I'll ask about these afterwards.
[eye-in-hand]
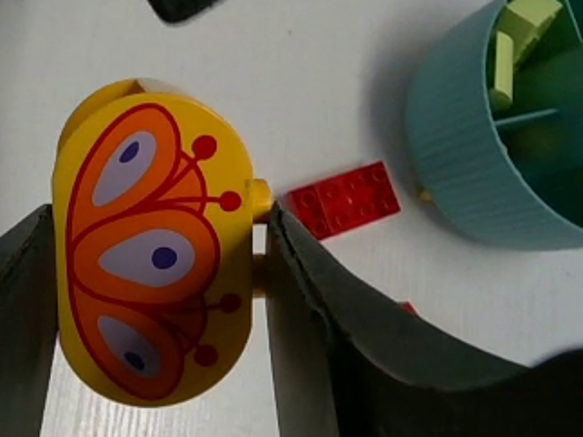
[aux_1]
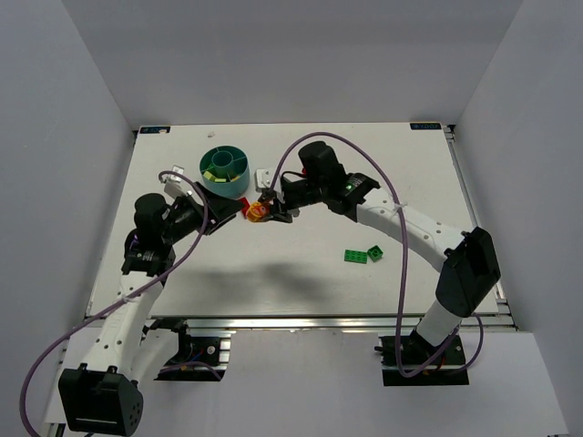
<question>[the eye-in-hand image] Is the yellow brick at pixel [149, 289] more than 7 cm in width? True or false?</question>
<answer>False.</answer>
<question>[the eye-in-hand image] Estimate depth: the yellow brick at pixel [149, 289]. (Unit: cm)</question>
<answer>13.7 cm.</answer>
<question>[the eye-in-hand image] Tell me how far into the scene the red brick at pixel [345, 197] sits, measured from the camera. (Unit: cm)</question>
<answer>39.7 cm.</answer>
